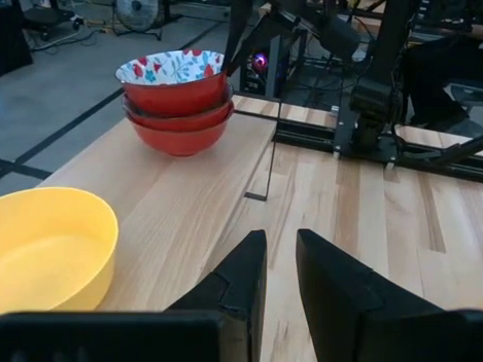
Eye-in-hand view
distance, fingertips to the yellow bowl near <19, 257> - 24 cm
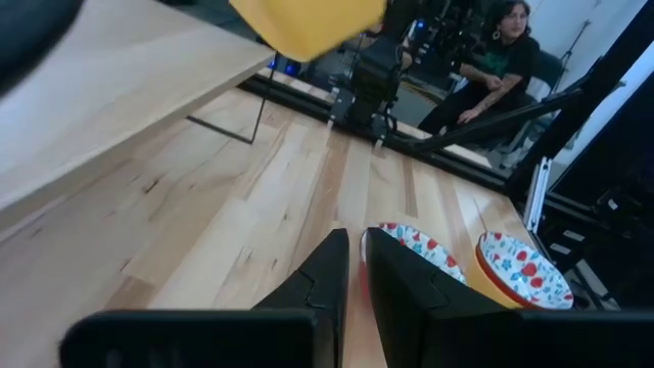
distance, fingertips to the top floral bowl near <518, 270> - 42 cm
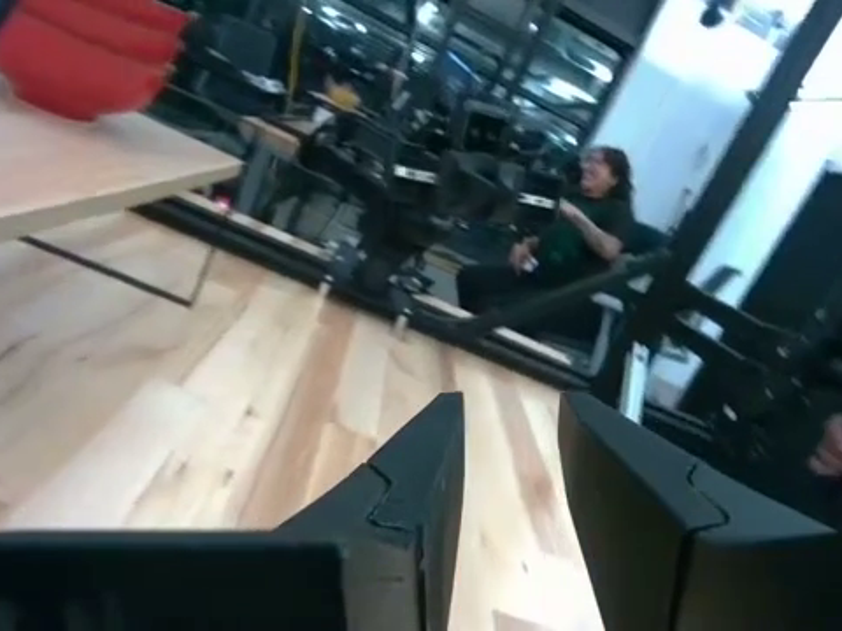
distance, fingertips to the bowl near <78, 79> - 37 cm
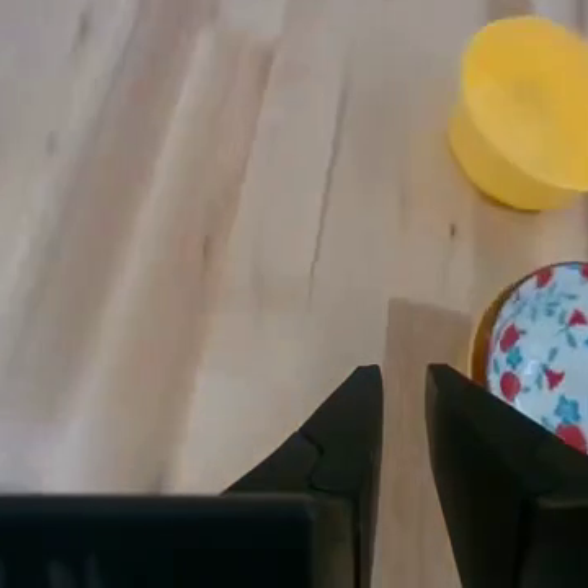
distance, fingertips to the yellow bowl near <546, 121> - 30 cm
